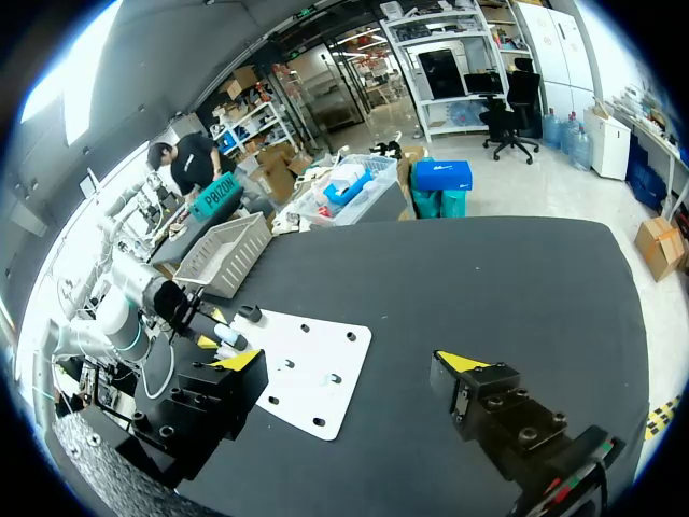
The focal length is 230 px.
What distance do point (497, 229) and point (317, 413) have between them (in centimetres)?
38.7

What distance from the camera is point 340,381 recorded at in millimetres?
259

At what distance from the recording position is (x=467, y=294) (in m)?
0.275

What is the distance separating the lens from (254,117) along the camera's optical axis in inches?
116.72

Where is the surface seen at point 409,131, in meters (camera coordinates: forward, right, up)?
(3.034, 0.956, 2.200)

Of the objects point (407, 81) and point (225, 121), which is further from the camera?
point (225, 121)

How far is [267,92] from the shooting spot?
245.1 cm

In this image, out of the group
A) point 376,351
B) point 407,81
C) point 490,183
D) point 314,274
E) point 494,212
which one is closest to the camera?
point 376,351

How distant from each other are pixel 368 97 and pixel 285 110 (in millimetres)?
2385

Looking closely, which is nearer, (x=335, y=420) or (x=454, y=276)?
(x=335, y=420)

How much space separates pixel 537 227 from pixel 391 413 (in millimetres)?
364

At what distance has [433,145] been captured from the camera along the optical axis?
242.5 cm

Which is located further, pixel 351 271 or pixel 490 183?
pixel 490 183

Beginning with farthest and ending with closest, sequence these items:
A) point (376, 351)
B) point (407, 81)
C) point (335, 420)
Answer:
point (407, 81) > point (376, 351) > point (335, 420)

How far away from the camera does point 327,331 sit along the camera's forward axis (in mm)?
319

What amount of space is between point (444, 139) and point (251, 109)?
302.8cm

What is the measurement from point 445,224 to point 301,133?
3.472 metres

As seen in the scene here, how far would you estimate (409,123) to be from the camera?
10.679 ft

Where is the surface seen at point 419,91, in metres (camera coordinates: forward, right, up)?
(2.102, 0.881, 2.264)

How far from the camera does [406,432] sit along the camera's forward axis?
19.5 cm

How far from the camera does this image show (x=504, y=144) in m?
1.674

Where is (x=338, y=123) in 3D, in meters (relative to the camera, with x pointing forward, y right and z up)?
(4.553, -0.254, 3.475)

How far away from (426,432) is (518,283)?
22.2cm
